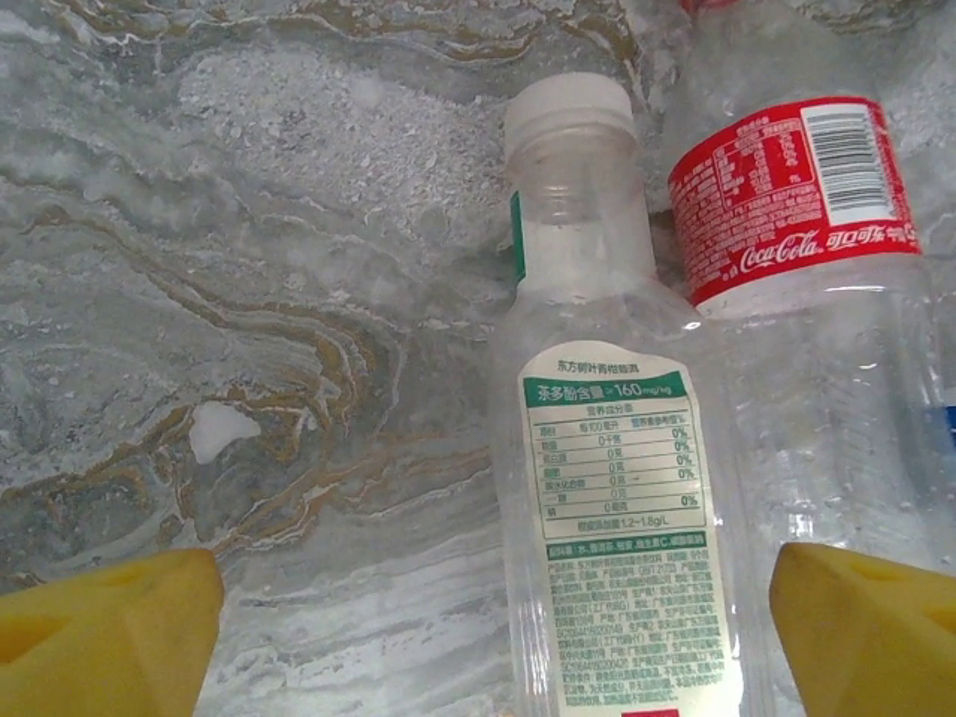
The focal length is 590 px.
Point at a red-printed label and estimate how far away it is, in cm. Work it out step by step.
Pixel: (795, 187)
Edges: (768, 110), (804, 267)
Apparent size = √((804 - 768)² + (267 - 110)²) = 161 px
Actual size ≈ 4.4 cm
Distance from the camera = focal length · actual size / apparent size = 590 · 4.4 / 161 = 16.1 cm
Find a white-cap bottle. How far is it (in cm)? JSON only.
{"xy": [629, 556], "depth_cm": 13.5}
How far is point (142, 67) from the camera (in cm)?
20.2
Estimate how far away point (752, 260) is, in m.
0.157
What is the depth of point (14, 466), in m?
0.178
